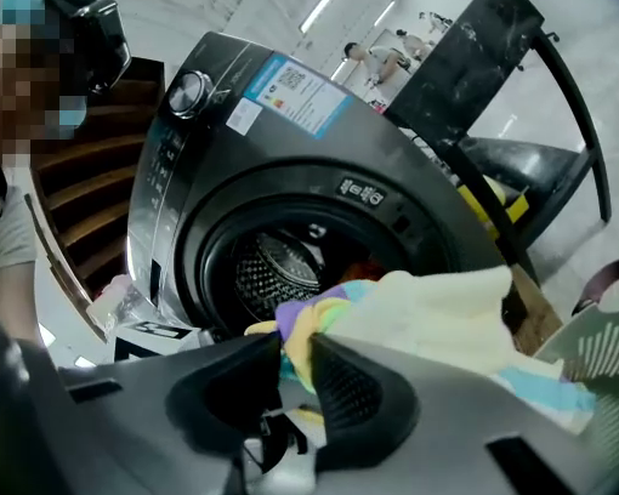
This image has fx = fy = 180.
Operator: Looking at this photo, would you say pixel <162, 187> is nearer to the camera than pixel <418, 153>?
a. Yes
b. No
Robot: b.
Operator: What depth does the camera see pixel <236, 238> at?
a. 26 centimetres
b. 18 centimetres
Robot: a.
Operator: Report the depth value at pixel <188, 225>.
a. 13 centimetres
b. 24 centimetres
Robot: b.
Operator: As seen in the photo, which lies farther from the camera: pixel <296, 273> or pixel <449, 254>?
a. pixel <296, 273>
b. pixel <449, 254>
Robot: a.
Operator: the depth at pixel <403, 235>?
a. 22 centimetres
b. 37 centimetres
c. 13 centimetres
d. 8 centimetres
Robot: a.
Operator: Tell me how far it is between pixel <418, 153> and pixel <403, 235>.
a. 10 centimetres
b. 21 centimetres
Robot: a.
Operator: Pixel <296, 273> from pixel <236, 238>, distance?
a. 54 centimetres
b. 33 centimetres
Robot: a.
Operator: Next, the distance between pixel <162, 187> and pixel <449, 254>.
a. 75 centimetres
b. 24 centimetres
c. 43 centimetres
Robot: c.
